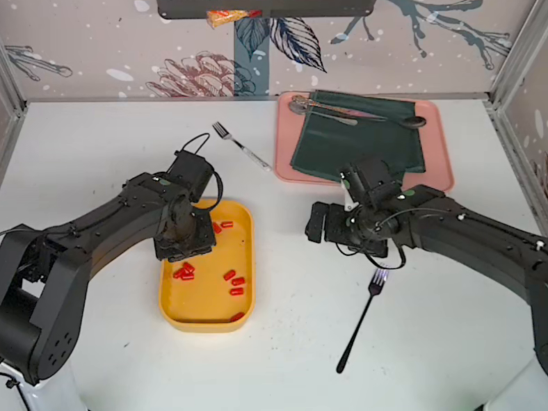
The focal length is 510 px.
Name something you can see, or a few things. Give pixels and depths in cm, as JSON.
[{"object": "yellow plastic storage tray", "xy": [213, 291], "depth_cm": 91.7}, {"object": "silver fork", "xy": [265, 165], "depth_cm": 110.1}, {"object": "purple black fork", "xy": [379, 279], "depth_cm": 92.8}, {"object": "pink plastic tray", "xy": [436, 176], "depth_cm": 107.9}, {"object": "dark spoon on cloth", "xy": [303, 103], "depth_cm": 120.6}, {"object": "dark green cloth", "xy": [326, 145], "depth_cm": 114.9}]
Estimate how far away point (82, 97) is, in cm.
125.1
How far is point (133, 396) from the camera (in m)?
0.839
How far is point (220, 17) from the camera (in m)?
0.913
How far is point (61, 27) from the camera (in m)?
1.123
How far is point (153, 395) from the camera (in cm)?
83.0
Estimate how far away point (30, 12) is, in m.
1.116
